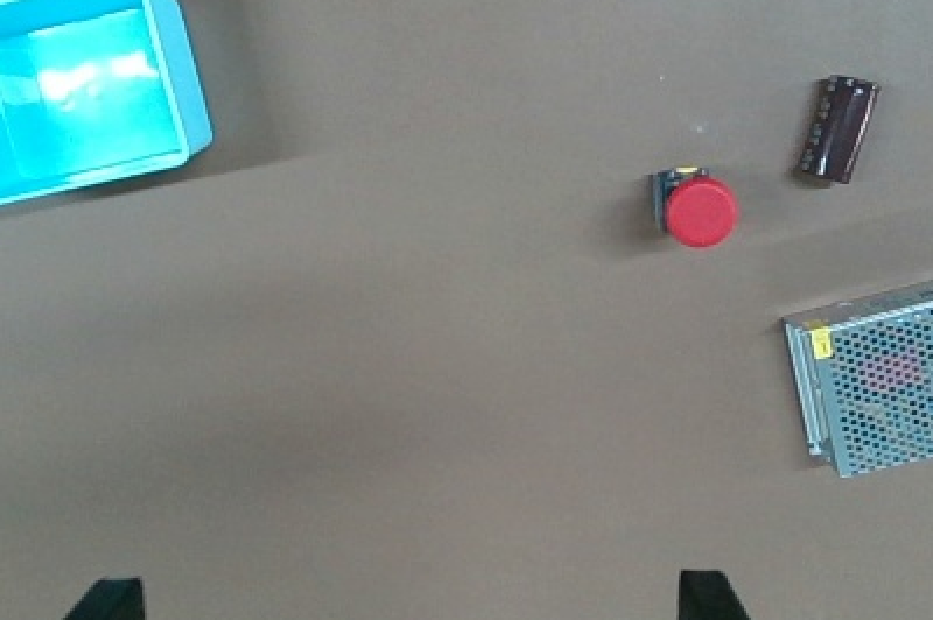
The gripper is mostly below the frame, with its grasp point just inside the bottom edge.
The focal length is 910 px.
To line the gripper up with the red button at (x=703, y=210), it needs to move 0.135 m to the right.
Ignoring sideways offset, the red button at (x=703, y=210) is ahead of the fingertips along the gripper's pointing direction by 0.337 m.
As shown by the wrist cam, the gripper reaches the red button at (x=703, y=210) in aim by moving up.
